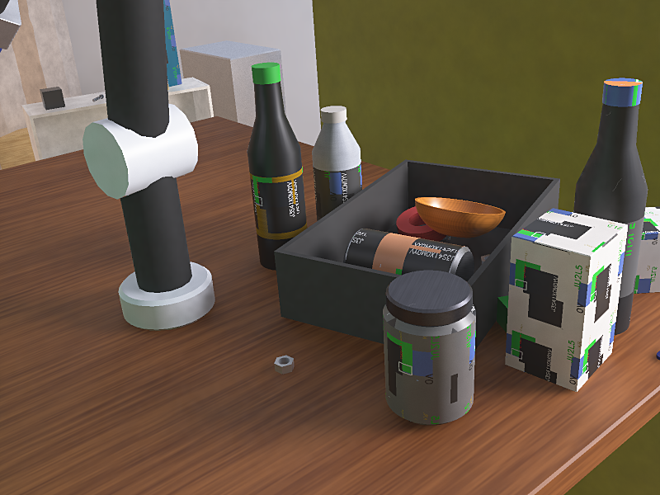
From where this photo was taken, how far away is the point at [497, 220]? (Unit: mm) Return JSON. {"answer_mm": 782}
From where this photo was taken, how far away is the bottle seen at [335, 162]? (Unit: mm) Return JSON. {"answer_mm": 832}
From where this photo was taken, how far away is the bowl seen at [458, 219]? (Unit: mm) Return JSON. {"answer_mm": 767}
From where this photo was taken, how far away is the box seen at [563, 296]? (Unit: mm) Return JSON. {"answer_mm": 568}
From where this photo was taken, how far away is the jar seen at [429, 346]? (Unit: mm) Return JSON. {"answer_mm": 529}
